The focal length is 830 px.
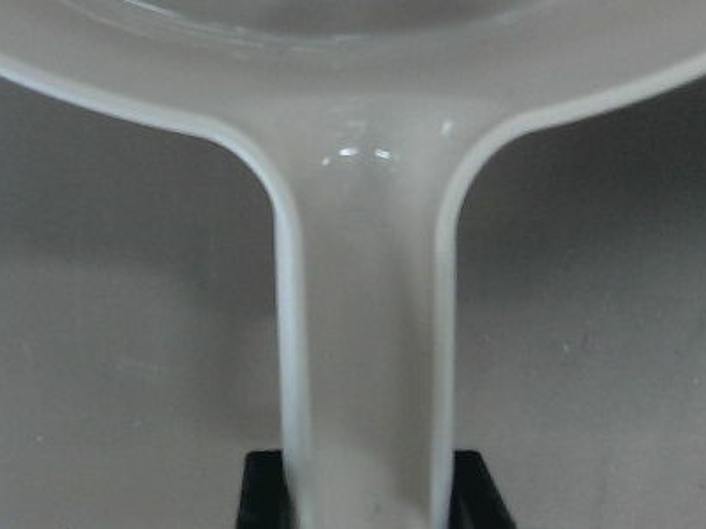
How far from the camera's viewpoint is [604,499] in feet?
0.81

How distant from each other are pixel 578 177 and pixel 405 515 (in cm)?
10.1

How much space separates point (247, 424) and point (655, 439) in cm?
11.8

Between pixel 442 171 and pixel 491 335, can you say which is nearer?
pixel 442 171

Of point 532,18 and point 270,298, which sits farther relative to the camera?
point 270,298

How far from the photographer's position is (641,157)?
214 millimetres

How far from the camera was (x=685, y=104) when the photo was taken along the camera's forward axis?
0.21 meters

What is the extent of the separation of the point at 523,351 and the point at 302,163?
102mm

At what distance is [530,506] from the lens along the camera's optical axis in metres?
0.25

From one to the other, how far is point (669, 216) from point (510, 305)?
0.05 metres

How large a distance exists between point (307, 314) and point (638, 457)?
5.39 inches

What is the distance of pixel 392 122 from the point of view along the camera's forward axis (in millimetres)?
158

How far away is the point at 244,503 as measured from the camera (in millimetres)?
130

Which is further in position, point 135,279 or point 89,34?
point 135,279

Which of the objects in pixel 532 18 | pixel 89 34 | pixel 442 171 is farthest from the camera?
pixel 532 18

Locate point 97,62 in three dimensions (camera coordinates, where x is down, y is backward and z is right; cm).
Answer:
(-3.9, -15.9, -4.9)

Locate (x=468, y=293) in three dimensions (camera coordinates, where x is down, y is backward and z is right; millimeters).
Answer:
(8, -223, 31)

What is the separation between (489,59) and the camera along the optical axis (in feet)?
0.59

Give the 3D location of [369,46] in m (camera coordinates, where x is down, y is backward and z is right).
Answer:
(-0.050, -0.193, 0.004)

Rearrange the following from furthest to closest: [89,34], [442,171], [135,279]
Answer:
[135,279], [89,34], [442,171]

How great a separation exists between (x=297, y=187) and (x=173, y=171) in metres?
0.06

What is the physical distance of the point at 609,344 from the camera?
0.758 ft

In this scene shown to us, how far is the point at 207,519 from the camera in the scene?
0.24m
